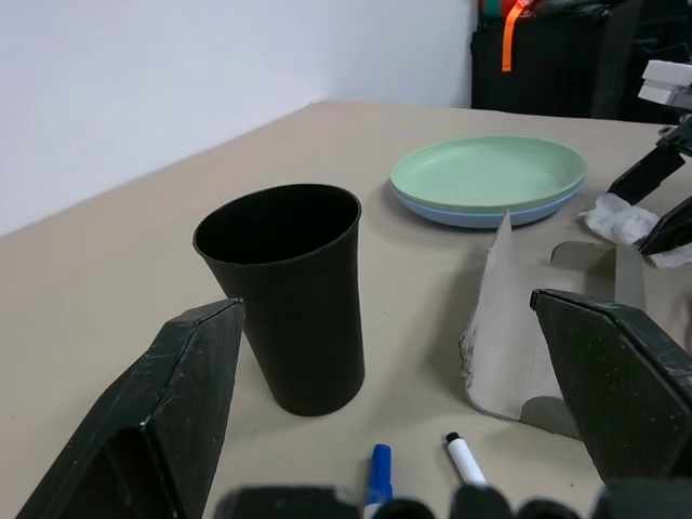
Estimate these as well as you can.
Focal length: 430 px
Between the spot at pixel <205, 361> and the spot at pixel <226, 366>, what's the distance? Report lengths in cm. 1.2 cm
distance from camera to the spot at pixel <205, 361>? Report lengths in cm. 7.7 cm
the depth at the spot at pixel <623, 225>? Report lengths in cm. 31.9 cm
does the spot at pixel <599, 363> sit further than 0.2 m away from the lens Nope
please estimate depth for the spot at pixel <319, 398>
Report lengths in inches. 8.8 in
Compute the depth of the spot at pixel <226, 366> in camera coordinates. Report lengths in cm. 8.9 cm
